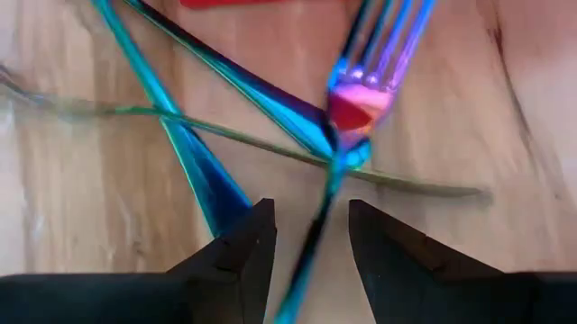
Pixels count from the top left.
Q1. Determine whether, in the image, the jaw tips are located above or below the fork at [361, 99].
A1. below

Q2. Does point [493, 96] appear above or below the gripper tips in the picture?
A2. above

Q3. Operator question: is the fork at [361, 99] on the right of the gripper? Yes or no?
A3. yes

